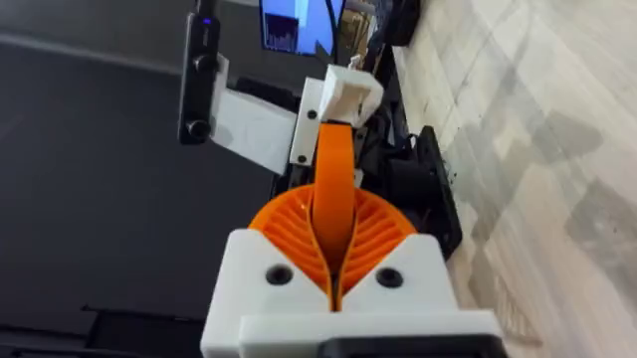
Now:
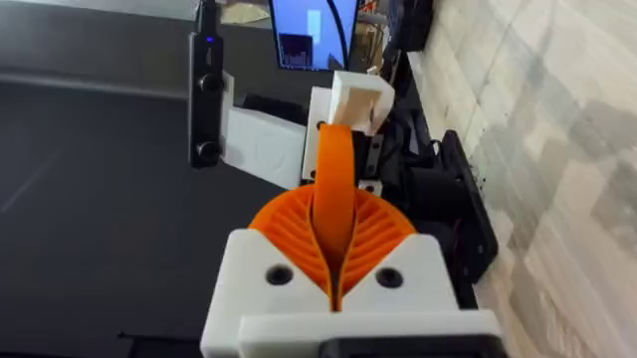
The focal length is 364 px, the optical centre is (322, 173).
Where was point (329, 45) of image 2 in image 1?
[317, 30]
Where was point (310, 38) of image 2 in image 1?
[296, 20]
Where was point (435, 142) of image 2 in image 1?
[412, 136]
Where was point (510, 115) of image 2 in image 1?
[483, 117]
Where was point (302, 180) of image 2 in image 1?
[288, 164]
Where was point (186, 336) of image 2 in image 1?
[157, 312]
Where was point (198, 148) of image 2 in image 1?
[188, 126]
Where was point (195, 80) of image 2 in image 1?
[190, 59]
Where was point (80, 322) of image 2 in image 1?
[41, 293]
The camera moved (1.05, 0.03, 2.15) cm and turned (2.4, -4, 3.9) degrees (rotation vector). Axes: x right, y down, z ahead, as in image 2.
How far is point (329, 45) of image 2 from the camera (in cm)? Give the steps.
Match in image 1: (317, 30)
Lens distortion: small
With the camera's turn undone = (317, 30) rotated by (-2.4, 4, -3.9) degrees = (333, 47)
Disparity in x = 333 - 329 = 4 px, too small to triangulate
Estimated depth ≈ 165.2 cm
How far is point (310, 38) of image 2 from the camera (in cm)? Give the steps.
Match in image 1: (296, 20)
Lens distortion: small
With the camera's turn undone = (296, 20) rotated by (-2.4, 4, -3.9) degrees = (312, 39)
Disparity in x = 312 - 310 = 2 px, too small to triangulate
Estimated depth ≈ 161.2 cm
